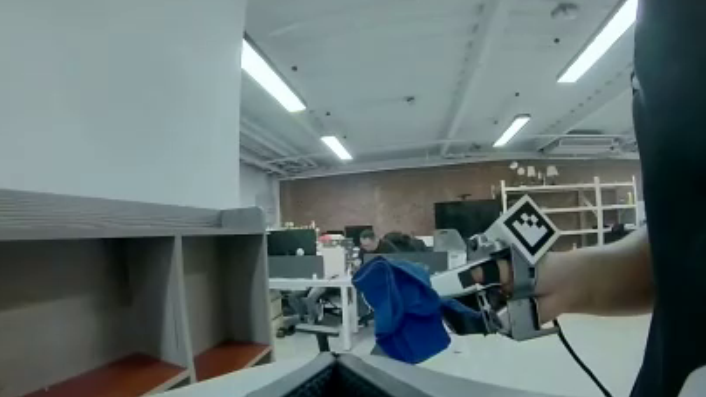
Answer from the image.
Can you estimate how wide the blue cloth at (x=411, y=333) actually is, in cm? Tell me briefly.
I'd estimate 7.2 centimetres.
